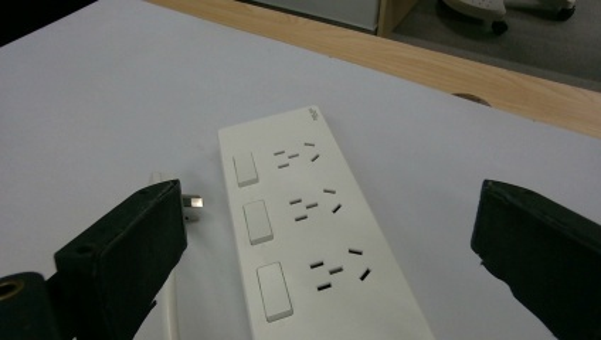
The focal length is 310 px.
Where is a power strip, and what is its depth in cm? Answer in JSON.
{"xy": [328, 292], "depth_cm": 16.2}
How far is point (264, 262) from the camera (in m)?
0.175
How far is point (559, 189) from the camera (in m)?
0.217
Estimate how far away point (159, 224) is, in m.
0.077
